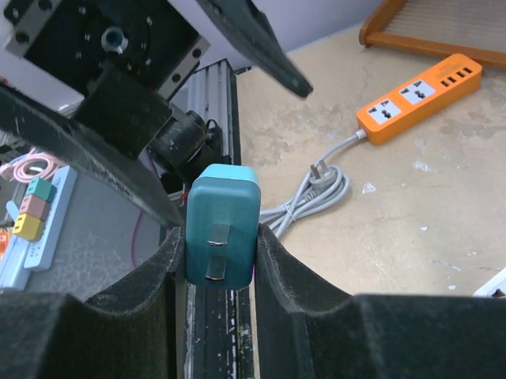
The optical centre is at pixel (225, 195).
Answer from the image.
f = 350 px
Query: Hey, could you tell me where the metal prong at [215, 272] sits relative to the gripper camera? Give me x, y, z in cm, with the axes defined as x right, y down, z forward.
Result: (-0.4, 2.9, 12.7)
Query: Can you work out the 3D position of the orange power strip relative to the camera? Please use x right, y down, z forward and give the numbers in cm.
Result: (29.8, -15.3, 44.6)
